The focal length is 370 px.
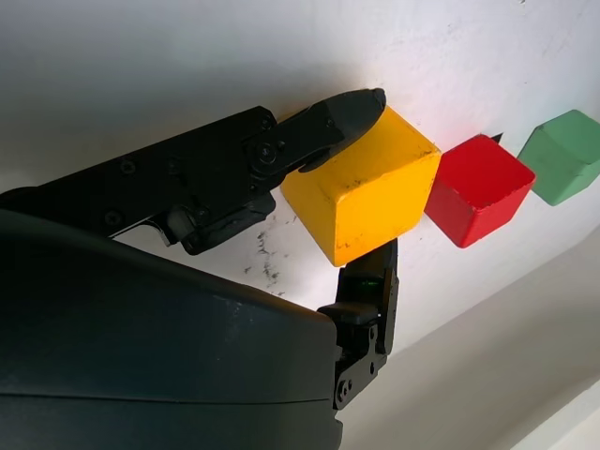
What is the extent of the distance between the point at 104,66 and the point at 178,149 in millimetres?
49

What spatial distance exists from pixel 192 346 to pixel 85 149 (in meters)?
0.090

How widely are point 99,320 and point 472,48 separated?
0.192 m

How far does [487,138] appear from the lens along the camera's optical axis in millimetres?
231

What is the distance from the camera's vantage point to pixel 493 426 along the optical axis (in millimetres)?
653

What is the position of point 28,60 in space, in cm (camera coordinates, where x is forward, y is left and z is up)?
(9.6, 7.3, 4.3)

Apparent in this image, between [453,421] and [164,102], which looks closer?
[164,102]

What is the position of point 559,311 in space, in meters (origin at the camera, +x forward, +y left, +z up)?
(0.764, -0.526, -0.179)

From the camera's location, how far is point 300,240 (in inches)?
8.84

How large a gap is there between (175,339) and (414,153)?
97 mm

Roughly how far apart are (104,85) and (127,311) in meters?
0.084

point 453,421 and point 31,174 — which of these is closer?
point 31,174

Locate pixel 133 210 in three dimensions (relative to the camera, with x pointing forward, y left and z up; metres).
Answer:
(0.075, 0.036, 0.003)

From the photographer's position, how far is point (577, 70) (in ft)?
0.791

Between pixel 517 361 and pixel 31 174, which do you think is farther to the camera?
pixel 517 361

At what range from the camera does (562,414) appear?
2.104 feet

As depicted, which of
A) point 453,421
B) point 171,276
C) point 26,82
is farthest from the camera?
point 453,421

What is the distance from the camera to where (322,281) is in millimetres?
284

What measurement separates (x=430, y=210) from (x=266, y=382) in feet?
0.671

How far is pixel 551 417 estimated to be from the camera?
0.638 m

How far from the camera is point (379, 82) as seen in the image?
0.527 feet

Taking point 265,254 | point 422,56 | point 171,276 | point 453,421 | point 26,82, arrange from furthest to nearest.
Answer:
point 453,421 > point 265,254 > point 422,56 > point 26,82 > point 171,276

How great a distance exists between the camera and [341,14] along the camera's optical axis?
129 mm
